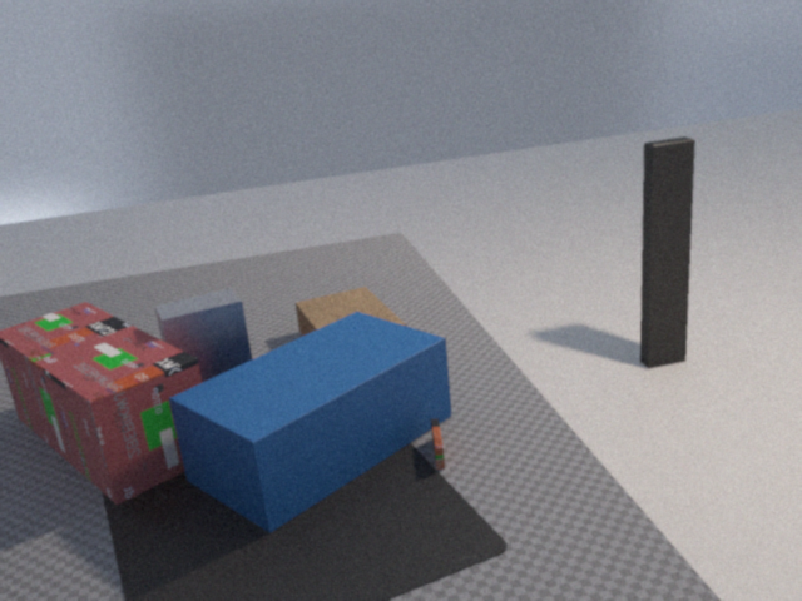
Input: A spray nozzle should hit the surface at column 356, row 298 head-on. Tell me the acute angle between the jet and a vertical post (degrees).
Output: 0
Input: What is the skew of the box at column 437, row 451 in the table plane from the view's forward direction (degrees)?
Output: 0
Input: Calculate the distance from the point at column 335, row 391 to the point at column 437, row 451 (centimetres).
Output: 11.2
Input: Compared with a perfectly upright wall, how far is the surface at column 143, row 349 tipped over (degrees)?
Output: 90
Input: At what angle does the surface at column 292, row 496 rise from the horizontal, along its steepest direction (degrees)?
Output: 90
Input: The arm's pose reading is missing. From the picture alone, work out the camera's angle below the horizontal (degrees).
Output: 22
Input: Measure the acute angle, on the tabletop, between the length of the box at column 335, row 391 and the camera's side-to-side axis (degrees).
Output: 46
